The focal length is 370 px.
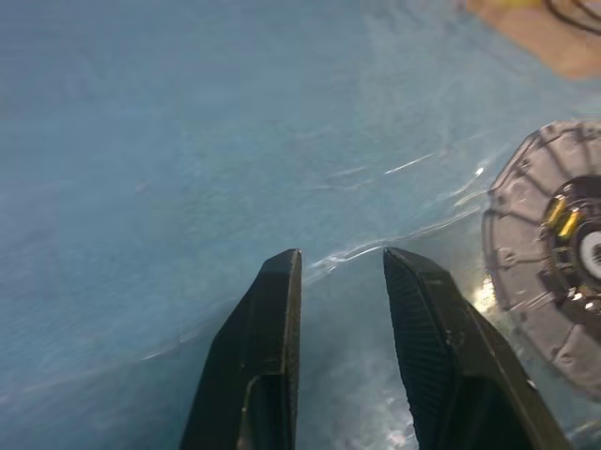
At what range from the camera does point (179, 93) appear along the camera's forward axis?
19.5 cm

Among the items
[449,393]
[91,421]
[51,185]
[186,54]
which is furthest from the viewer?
[186,54]

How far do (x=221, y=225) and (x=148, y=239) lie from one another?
0.03 meters

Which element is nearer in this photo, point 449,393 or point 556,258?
point 449,393

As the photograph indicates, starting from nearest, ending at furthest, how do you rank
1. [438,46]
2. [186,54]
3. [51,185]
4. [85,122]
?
[51,185] < [85,122] < [186,54] < [438,46]

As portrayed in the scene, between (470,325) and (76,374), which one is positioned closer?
(470,325)

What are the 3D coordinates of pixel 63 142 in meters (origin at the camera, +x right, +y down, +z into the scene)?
(-0.099, -0.035, 0.153)

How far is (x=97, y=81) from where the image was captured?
182 mm

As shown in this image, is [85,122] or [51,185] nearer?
[51,185]

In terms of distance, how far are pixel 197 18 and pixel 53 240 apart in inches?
7.55

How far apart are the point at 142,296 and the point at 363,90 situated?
0.647 feet

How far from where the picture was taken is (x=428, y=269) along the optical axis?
3.19 inches

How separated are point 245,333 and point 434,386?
0.115ft

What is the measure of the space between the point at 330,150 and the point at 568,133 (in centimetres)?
10.7

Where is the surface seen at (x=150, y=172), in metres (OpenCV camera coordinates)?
(-0.064, -0.023, 0.157)

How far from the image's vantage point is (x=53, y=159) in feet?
0.48

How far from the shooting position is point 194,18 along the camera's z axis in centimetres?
24.8

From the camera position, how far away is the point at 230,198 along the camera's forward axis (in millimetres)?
161

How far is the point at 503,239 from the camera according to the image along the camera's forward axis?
0.12 metres

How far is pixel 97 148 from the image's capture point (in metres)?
0.16

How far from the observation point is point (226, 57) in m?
0.23

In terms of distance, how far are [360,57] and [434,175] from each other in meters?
0.12

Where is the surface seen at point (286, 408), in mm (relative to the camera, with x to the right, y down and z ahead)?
(-2, 31, 62)
